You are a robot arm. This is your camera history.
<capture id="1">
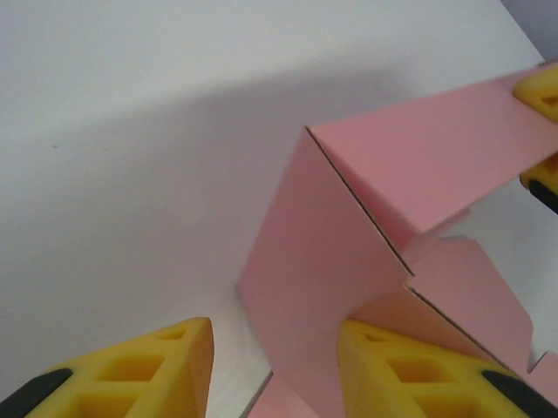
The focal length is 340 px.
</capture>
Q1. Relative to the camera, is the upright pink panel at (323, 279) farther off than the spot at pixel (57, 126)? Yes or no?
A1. No.

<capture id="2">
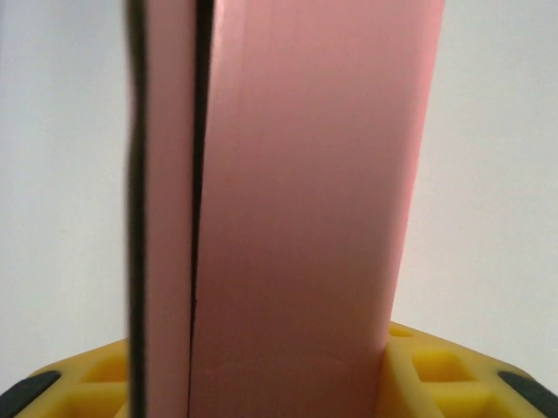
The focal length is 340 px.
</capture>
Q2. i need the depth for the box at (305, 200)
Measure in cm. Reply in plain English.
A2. Relative to the camera, the box at (305, 200) sits at a depth of 6.5 centimeters.

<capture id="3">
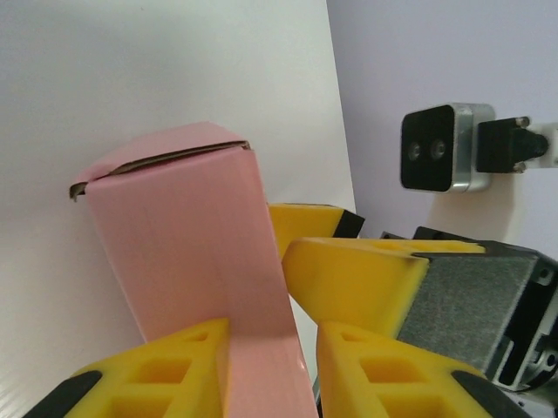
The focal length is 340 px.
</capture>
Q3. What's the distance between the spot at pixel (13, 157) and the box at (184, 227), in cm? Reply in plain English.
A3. The estimated distance from the box at (184, 227) to the spot at pixel (13, 157) is 8.8 centimeters.

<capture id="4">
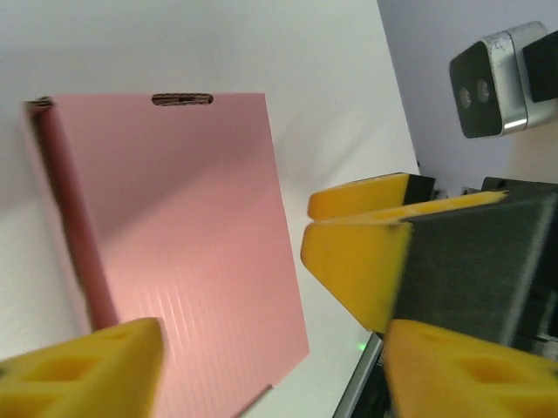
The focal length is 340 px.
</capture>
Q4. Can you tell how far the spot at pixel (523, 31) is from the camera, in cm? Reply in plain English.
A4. Relative to the camera, the spot at pixel (523, 31) sits at a depth of 13.8 centimeters.

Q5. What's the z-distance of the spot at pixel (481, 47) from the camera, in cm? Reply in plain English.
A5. The distance between the lens and the spot at pixel (481, 47) is 14.1 centimeters.

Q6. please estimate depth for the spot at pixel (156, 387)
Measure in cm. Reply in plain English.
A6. The z-distance from the camera to the spot at pixel (156, 387) is 9.1 centimeters.

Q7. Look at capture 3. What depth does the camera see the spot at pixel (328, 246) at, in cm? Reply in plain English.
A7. The distance from the camera to the spot at pixel (328, 246) is 10.2 centimeters.

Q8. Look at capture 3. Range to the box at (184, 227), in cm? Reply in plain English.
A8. The camera depth at the box at (184, 227) is 8.7 centimeters.

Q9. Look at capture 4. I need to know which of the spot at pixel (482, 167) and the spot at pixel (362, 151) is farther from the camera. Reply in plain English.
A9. Between the spot at pixel (362, 151) and the spot at pixel (482, 167), the one that lies farther from the camera is the spot at pixel (482, 167).

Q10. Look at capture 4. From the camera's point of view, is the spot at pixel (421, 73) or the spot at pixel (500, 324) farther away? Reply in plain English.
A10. As for the spot at pixel (500, 324) and the spot at pixel (421, 73), the farther away is the spot at pixel (421, 73).

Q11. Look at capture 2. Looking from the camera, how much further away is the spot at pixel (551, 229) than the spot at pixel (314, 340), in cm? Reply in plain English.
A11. Compared with the spot at pixel (314, 340), the spot at pixel (551, 229) is farther from the lens by 11.0 centimeters.

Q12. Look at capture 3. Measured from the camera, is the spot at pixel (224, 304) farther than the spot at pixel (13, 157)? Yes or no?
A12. No.

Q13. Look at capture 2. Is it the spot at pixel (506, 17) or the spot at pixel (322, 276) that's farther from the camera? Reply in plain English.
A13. For the spot at pixel (506, 17) versus the spot at pixel (322, 276), the deeper object is the spot at pixel (506, 17).

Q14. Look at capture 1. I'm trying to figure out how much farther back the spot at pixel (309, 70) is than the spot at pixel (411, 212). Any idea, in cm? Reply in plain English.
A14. From the camera, the spot at pixel (309, 70) is more distant than the spot at pixel (411, 212) by 18.3 centimeters.

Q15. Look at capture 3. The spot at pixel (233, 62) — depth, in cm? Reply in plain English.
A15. The camera is separated from the spot at pixel (233, 62) by 27.1 centimeters.

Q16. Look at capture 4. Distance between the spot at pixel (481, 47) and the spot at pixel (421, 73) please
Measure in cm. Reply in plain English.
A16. The spot at pixel (481, 47) and the spot at pixel (421, 73) sit about 36.6 centimeters from each other.

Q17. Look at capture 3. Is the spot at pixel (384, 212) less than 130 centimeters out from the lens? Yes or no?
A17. Yes.

